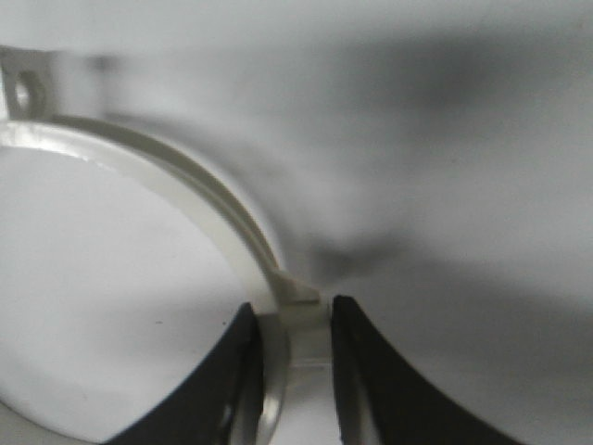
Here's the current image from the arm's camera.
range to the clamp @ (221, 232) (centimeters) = 11
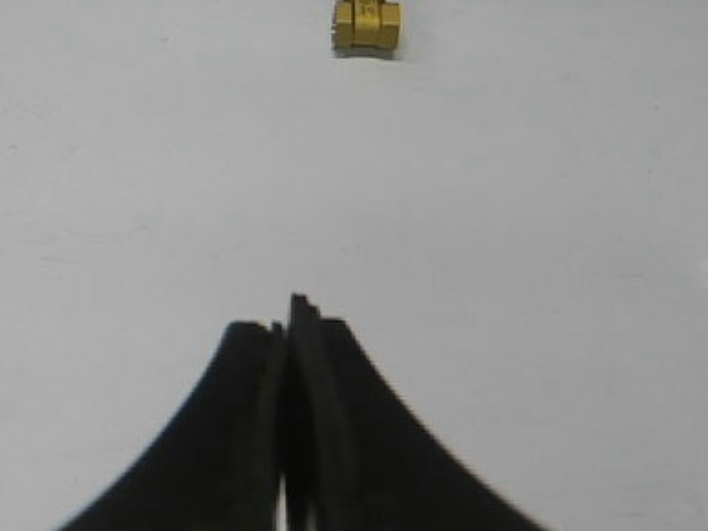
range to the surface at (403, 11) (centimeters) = 49
